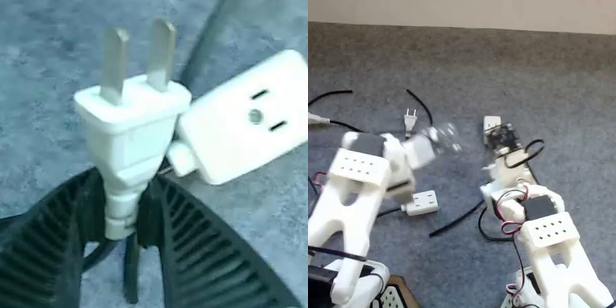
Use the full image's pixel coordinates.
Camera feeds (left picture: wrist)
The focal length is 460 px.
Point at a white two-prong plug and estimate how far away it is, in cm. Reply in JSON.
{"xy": [130, 121], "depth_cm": 9.9}
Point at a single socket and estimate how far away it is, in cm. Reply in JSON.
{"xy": [254, 116], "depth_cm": 15.0}
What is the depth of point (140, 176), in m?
0.11
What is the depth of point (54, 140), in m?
0.16
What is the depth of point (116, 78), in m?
0.10
